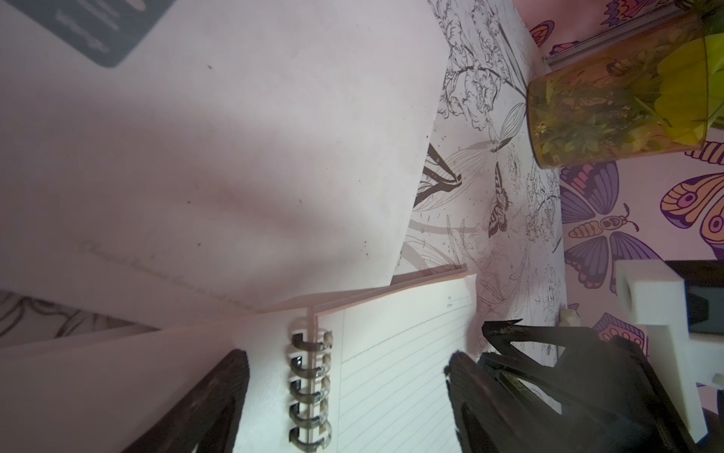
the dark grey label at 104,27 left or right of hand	left
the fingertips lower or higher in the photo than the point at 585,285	lower
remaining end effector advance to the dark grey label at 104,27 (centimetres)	2.8
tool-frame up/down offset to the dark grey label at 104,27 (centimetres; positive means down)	-10.2
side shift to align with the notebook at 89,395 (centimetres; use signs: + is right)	-7.1
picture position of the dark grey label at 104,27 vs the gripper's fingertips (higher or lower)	higher
